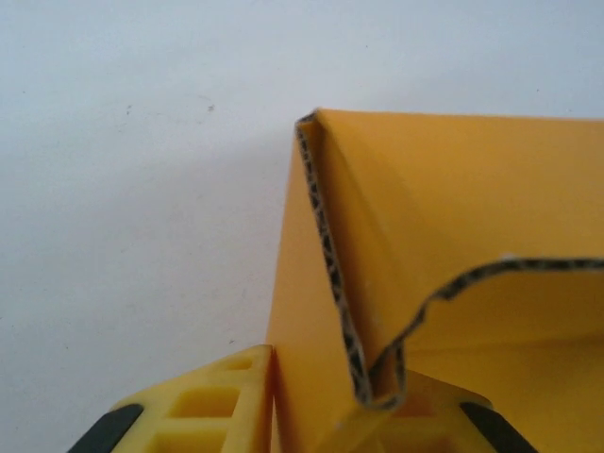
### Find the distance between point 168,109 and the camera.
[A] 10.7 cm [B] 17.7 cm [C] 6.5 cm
B

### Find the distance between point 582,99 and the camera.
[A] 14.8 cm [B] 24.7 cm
B

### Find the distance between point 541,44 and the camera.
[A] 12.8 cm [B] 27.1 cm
B

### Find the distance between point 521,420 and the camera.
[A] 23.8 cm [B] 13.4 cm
B

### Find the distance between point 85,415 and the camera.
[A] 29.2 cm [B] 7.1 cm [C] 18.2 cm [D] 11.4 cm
D

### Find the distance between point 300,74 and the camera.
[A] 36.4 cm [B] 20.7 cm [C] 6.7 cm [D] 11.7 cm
B

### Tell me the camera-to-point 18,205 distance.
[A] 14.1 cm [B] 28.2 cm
A

